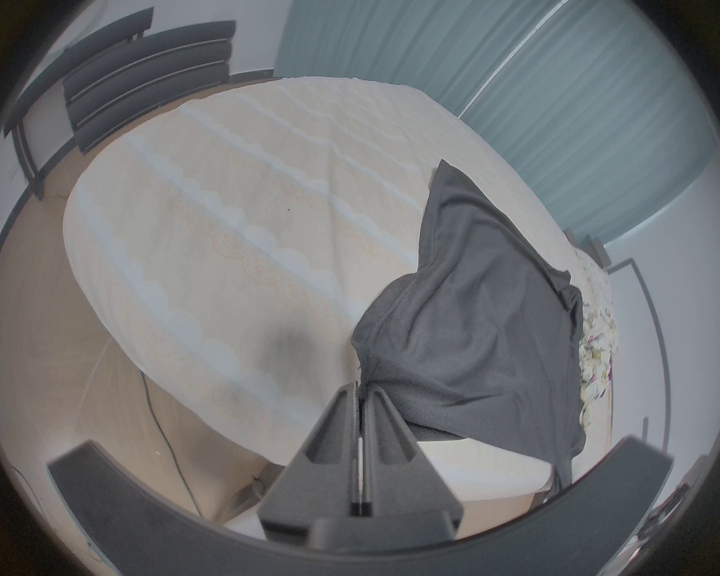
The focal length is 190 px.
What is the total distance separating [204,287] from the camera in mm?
101

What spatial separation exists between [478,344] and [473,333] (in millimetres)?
12

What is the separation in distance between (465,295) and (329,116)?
0.323 metres

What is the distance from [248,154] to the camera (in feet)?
0.505

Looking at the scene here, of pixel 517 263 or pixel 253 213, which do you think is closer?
pixel 253 213

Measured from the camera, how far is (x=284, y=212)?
14.5 centimetres

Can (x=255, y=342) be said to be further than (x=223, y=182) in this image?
No

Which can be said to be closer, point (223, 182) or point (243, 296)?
point (243, 296)

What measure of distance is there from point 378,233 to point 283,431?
16.9 cm

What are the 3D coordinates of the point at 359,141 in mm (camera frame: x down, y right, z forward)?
(-212, 0, 241)

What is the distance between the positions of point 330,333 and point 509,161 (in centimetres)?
177.4

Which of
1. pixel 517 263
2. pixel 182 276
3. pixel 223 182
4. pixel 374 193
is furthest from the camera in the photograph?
pixel 517 263

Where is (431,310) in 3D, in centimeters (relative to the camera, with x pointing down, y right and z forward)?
(1.9, 6.0, 15.6)

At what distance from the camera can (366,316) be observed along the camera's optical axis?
0.136 meters

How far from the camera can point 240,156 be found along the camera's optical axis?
150 mm

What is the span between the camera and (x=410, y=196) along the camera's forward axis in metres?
0.223

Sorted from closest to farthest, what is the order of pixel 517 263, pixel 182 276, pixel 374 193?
pixel 182 276 < pixel 374 193 < pixel 517 263

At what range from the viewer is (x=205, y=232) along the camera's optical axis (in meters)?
0.113

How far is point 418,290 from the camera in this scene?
0.155 m

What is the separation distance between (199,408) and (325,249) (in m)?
0.133

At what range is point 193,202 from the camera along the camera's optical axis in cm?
11.5

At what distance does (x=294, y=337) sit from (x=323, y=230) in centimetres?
8.6

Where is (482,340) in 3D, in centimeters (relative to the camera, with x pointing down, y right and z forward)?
(5.1, 11.7, 16.3)
